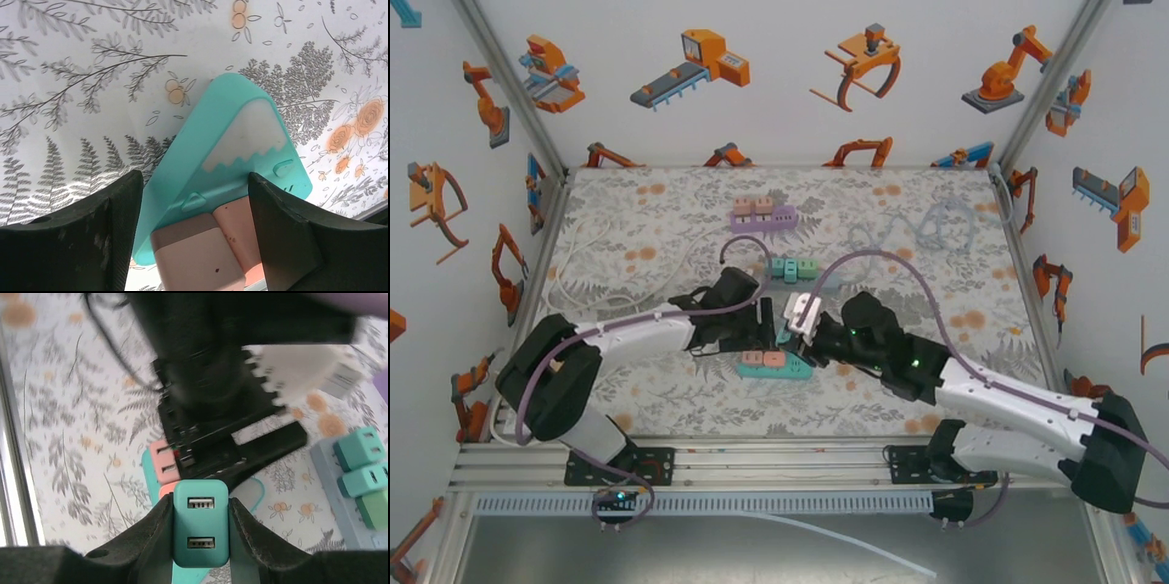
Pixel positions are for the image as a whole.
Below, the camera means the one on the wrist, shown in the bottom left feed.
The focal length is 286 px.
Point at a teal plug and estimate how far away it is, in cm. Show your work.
Pixel: (200, 543)
Edges: (201, 479), (201, 567)
Apparent span = 567 − 479 = 88 px
Actual span ≈ 3.8 cm
Depth = focal length × actual span / apparent span = 286 × 3.8 / 88 = 12.3 cm
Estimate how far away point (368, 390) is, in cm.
43.2
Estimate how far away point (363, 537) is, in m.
0.325
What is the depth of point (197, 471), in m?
0.210
